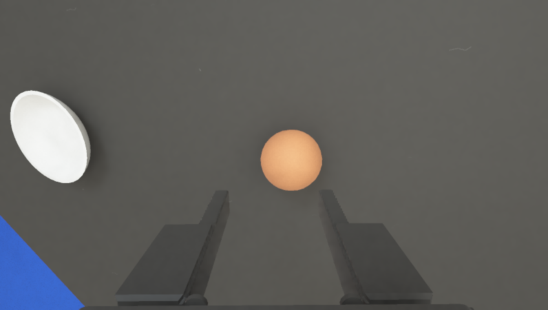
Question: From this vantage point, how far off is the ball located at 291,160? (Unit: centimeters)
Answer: 16.7 centimeters

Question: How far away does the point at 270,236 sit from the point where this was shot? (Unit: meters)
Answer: 0.240 meters

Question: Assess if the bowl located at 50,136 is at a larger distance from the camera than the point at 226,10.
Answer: yes

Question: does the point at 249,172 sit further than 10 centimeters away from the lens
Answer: yes

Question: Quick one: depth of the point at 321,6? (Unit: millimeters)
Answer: 168 millimeters

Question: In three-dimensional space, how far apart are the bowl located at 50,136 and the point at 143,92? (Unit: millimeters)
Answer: 123 millimeters

